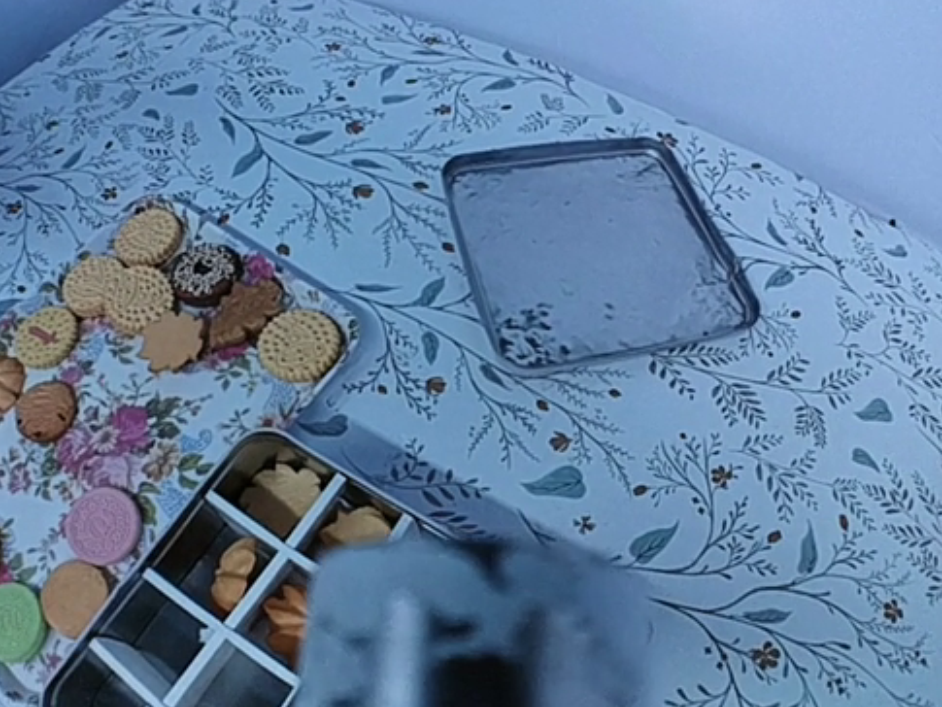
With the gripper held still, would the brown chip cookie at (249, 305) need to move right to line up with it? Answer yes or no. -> Yes
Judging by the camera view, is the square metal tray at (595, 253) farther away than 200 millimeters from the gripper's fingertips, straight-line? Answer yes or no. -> Yes
